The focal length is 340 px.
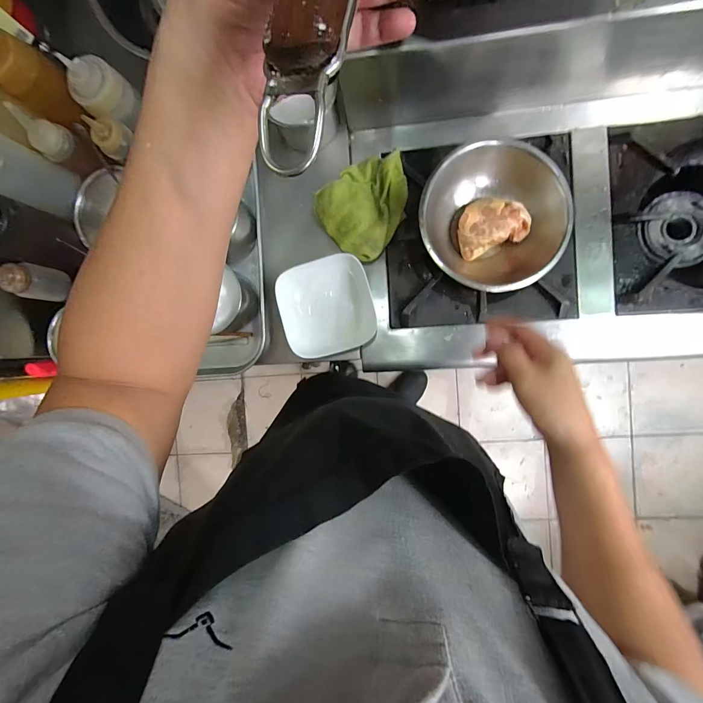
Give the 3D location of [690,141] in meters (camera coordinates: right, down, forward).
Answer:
(0.528, -0.326, 0.526)

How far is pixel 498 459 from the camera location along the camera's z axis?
1236mm

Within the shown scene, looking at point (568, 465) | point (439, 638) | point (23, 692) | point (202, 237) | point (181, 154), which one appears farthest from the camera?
point (568, 465)

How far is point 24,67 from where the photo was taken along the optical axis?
0.411 meters

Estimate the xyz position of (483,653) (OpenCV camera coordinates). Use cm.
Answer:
(6.2, 14.1, 15.7)

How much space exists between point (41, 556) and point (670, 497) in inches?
69.35

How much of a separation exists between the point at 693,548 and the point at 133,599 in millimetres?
1842

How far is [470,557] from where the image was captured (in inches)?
8.39

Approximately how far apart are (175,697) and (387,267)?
1.779ft

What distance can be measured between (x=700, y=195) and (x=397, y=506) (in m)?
0.749

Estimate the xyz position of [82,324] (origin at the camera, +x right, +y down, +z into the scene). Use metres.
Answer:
(-0.171, -0.017, 0.215)

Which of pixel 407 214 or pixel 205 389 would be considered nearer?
pixel 407 214

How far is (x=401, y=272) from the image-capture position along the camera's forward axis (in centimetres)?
57.3

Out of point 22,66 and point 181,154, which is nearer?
point 181,154

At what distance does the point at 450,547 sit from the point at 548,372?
202mm

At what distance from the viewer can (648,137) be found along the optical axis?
0.527 metres

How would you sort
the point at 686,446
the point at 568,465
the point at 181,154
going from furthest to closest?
the point at 686,446
the point at 568,465
the point at 181,154

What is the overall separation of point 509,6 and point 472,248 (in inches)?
11.12

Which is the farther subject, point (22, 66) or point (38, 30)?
point (38, 30)

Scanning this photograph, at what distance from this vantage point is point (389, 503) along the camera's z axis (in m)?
0.238

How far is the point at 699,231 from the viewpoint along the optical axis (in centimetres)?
57.6

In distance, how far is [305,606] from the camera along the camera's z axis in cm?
15.2

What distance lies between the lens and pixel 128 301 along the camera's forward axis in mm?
210
